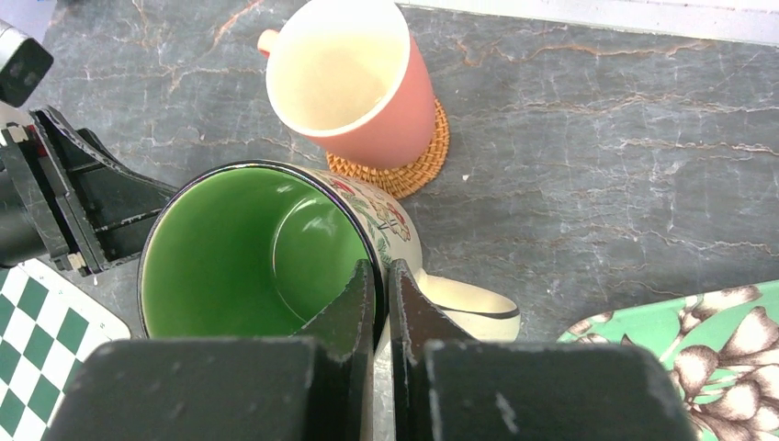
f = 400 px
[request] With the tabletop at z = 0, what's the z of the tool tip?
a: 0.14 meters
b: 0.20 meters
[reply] a
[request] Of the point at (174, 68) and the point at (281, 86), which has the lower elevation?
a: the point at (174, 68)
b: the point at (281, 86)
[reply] a
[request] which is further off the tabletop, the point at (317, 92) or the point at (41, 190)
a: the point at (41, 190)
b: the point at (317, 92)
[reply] a
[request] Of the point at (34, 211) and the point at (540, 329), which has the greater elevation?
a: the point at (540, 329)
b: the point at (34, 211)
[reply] b
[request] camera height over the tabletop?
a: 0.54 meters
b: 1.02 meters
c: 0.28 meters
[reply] c
